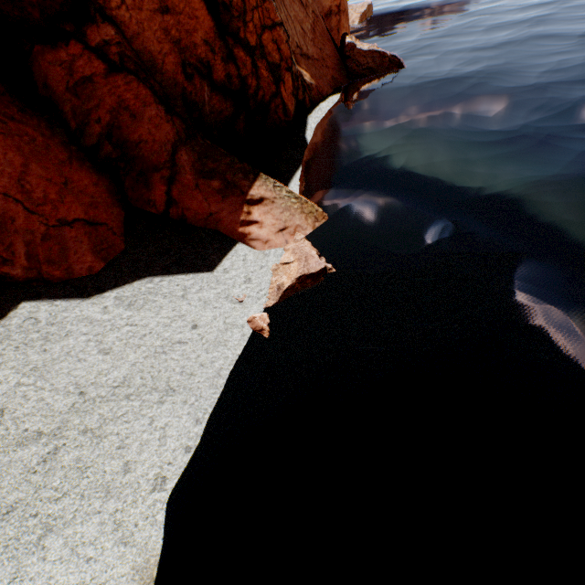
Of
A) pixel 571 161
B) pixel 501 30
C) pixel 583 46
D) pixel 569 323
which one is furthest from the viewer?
pixel 501 30

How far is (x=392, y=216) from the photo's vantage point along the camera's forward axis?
1159cm

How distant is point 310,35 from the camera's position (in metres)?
22.8

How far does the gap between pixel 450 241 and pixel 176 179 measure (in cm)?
1022

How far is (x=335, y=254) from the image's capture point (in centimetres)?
1061

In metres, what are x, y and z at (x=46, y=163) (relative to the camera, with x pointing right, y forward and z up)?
(-7.92, 9.41, 4.16)

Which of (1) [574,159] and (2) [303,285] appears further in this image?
(1) [574,159]

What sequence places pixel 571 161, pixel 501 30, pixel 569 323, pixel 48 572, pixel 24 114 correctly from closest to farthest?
pixel 48 572
pixel 569 323
pixel 24 114
pixel 571 161
pixel 501 30

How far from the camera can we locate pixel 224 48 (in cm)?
1453

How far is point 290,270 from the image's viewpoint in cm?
1012

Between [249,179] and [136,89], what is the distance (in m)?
5.05

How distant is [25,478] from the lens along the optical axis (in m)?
6.05

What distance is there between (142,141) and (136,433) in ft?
32.9

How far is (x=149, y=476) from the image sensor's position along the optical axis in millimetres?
6387

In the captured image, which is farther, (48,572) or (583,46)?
(583,46)

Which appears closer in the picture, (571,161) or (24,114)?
(24,114)

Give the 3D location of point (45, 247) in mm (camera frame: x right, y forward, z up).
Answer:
(-7258, 8586, 1328)

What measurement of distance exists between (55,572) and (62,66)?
14538mm

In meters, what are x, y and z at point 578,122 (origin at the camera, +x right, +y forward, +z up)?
(14.01, 14.34, 8.36)

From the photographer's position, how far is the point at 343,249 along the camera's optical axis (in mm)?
10719

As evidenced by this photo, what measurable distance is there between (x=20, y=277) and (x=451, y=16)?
53.8 metres

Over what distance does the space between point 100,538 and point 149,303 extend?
546 centimetres

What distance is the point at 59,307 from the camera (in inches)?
324
